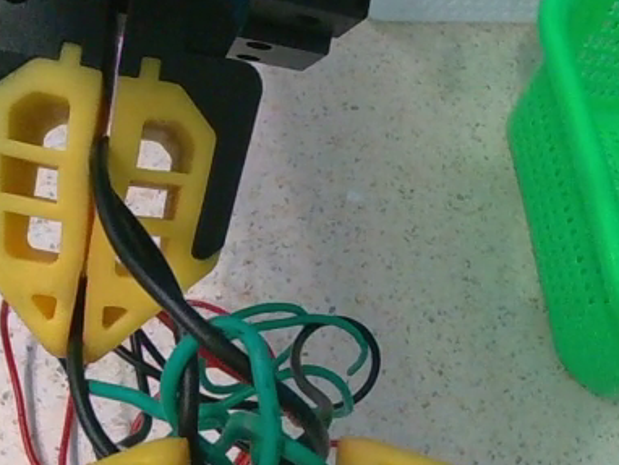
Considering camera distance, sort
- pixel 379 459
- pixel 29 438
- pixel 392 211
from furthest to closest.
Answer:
pixel 392 211
pixel 29 438
pixel 379 459

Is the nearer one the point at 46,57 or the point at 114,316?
the point at 46,57

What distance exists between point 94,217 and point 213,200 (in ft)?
0.075

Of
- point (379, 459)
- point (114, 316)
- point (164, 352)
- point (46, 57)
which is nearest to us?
point (379, 459)

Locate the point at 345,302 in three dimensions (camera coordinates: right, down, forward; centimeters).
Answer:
(1.9, 3.8, 34.5)

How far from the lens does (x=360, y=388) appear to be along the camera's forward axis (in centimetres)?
32.6

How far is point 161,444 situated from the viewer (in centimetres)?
8.6

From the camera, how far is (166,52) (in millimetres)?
108

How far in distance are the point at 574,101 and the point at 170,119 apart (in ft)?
0.859

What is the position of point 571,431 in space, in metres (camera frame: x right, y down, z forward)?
(0.141, 0.108, 0.355)

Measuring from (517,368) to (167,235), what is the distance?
0.288 metres

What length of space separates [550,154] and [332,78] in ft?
0.453

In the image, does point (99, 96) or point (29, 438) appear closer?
point (99, 96)

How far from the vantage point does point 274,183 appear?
0.363 m

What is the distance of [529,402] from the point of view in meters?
0.354

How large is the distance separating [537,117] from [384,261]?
122 millimetres

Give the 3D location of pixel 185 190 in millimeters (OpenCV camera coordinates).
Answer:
(-23, -8, 118)

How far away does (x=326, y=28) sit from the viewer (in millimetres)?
147

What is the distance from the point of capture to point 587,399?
0.367 metres

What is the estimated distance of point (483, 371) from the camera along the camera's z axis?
35.3 cm

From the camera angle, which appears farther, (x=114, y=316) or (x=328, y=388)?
(x=328, y=388)

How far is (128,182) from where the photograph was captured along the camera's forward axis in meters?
0.114

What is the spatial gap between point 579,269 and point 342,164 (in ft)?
0.460
